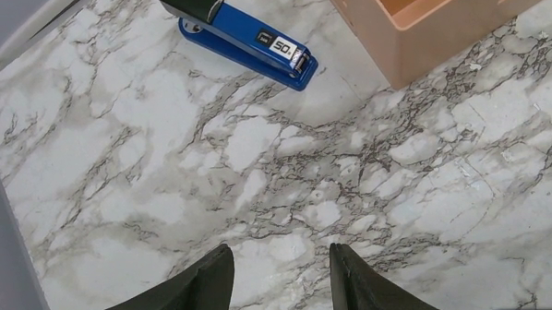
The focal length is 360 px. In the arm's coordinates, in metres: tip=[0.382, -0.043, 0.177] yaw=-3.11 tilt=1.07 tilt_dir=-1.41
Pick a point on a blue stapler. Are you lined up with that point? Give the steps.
Blue stapler: pixel (210, 22)
Going straight down, the gripper lands at: (334, 261)
Error right in the image ~ -0.091 m
Error up in the image ~ 0.197 m
Image right, in the arm's axes = (cos(yaw), sin(yaw)) = (cos(-3.11), sin(-3.11)) = (-1.000, -0.032)
Image up, in the arm's axes = (-sin(yaw), cos(yaw)) = (0.032, -1.000)
Move = error right * image right + error up * image up = -0.091 * (-1.000, -0.032) + 0.197 * (0.032, -1.000) = (0.097, -0.194) m
New position = tip + move = (0.382, -0.043) + (0.097, -0.194) = (0.479, -0.237) m
Distance to move = sqrt(0.097**2 + (-0.194)**2) = 0.217 m
Lined up (within 0.02 m)? 0.217 >= 0.02, so no
